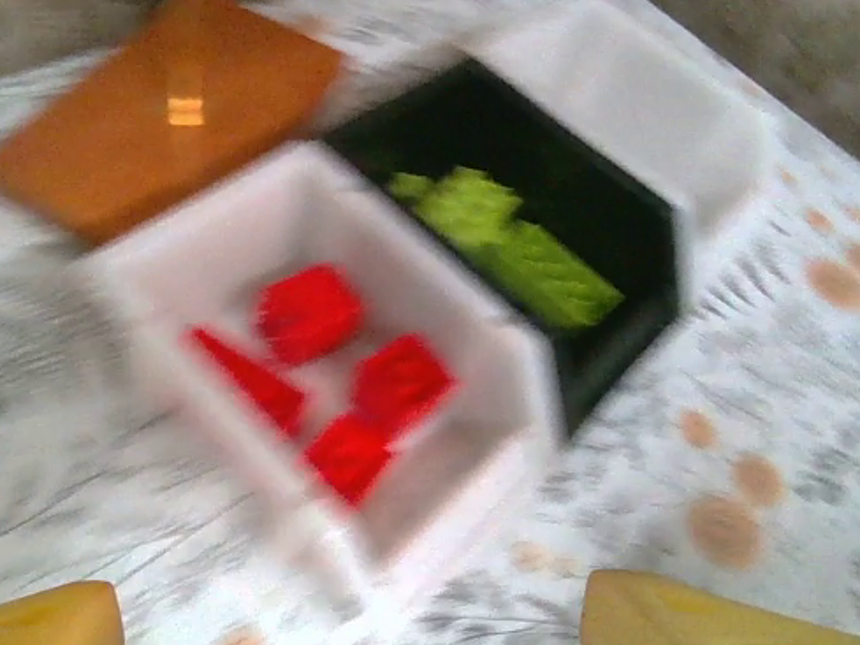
From the fingertips, how far forward (along the gripper axis) is the white container @ column 291, row 213 in millimetres? Number only. 249
Does the TCP fall short of the black container @ column 466, row 120 after 100 mm along its heading? yep
Sighting down the gripper, is the white container @ column 291, row 213 within 50 mm of that line? yep
Find the left/right offset of the red block @ column 310, row 313 relative to the tips of the gripper. (in millimetres) Number only. Positive means right. -16
How far forward, along the gripper's axis, is the red block @ column 310, row 313 from the tips of the jaws in millimetres? Number only. 227
Operator question: how far should I jog the arm left/right and up/down to center on the black container @ column 466, row 120 in millimetres? Number only. Use signs: + is right and up. [+68, +26]
